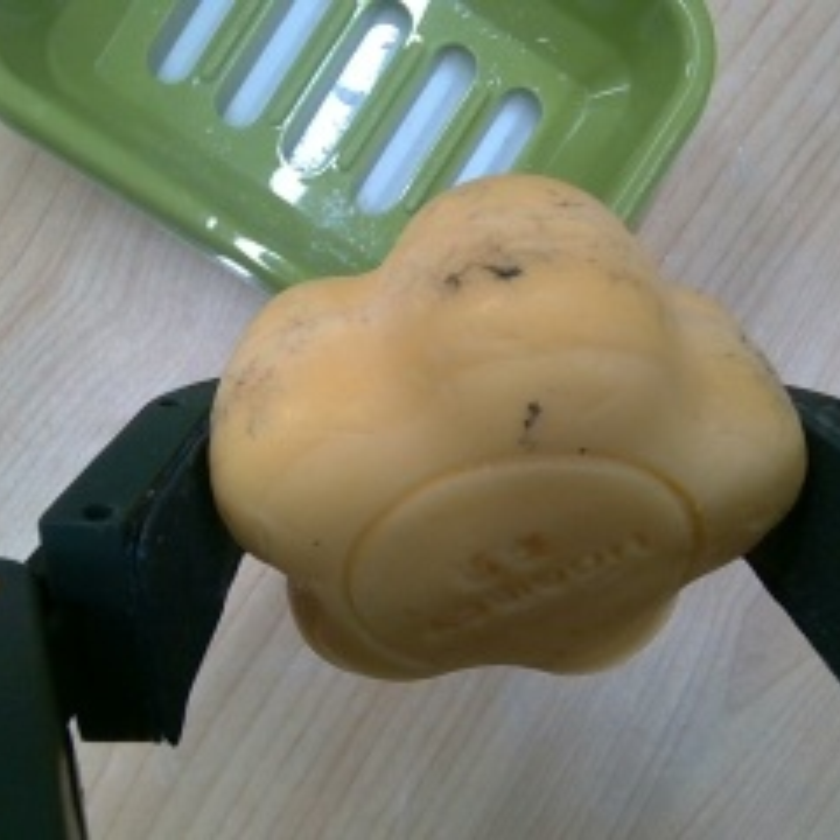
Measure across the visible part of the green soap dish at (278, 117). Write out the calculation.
True size ~ 11.7 cm
Edges: (43, 145), (677, 145)
Size in the image = 677 - 43 = 634 px
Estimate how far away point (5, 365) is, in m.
0.172
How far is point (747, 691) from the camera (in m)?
0.187
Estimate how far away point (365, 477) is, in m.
0.062
